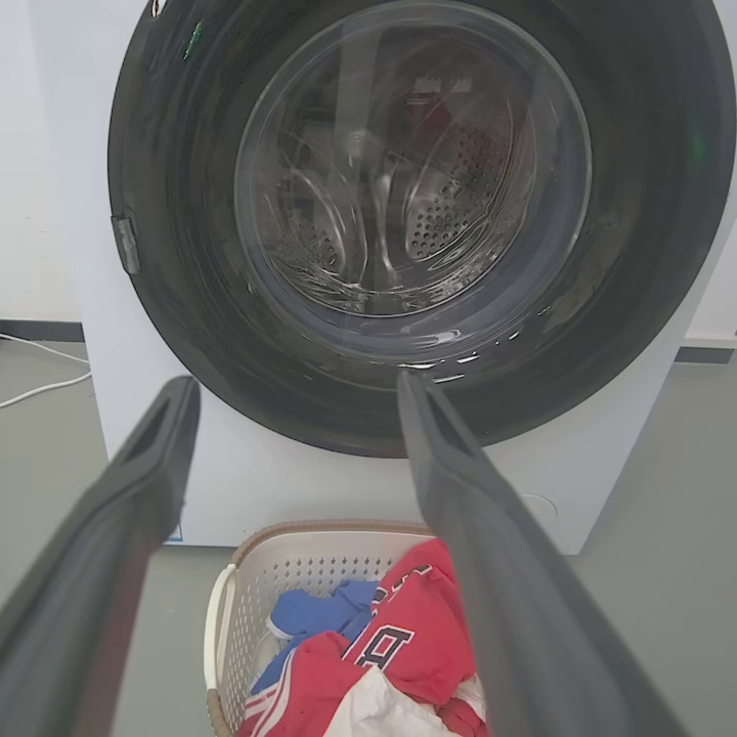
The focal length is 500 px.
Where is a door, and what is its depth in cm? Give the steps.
Pixel: (634, 257)
Endpoints: (113, 228), (716, 228)
Size in the image = 716 - 113 = 603 px
Physical size ≈ 49.5 cm
Distance from the camera = focal length × physical size / size in the image = 500 × 49.5 / 603 = 41.0 cm
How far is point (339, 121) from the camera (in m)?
0.44
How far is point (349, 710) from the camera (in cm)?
42.0
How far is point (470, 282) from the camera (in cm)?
52.3
